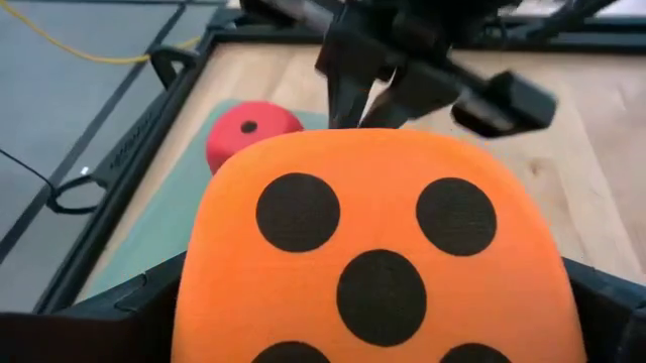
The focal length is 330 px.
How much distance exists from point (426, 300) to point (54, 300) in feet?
1.25

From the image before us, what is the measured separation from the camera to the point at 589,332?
65 millimetres

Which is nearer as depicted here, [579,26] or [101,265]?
[101,265]

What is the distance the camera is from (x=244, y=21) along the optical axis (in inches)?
21.36

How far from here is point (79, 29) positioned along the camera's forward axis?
86.14 inches

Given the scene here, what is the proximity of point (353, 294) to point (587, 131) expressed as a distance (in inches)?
18.26

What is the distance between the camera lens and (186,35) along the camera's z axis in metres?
2.11

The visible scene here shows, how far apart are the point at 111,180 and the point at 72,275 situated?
0.11 meters

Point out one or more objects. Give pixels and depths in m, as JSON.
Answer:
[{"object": "red die", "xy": [244, 131], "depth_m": 0.309}]

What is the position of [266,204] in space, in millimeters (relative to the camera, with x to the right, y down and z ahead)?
(-12, 4, 65)

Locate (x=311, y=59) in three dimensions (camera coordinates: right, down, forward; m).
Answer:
(-0.022, -0.192, 0.499)

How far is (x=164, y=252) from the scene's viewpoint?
0.34 metres

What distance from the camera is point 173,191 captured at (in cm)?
38.1

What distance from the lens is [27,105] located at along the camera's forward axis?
70.26 inches

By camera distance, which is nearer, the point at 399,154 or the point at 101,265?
the point at 399,154

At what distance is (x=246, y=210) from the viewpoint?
0.212ft

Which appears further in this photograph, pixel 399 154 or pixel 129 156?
pixel 129 156

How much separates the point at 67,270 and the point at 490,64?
577mm
